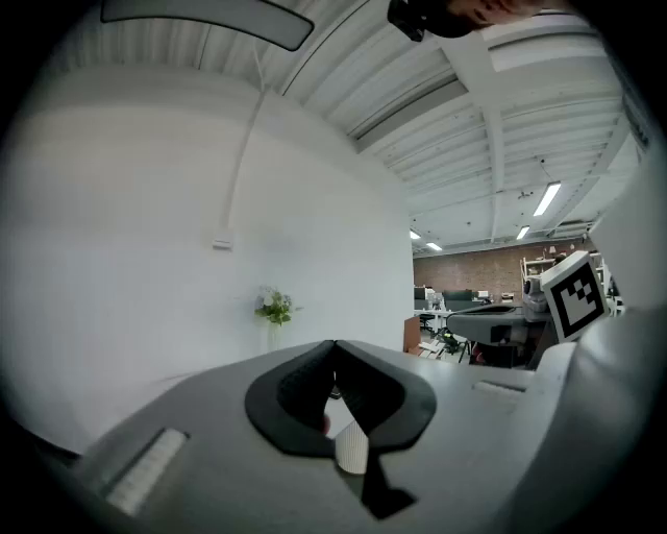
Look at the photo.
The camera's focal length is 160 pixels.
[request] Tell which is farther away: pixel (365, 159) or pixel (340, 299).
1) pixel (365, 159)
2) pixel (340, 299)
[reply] 1)
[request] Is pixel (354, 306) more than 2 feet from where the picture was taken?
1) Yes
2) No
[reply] 1)
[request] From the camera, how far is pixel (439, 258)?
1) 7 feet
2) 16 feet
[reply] 2)
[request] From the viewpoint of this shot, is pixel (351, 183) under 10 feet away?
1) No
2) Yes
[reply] 2)
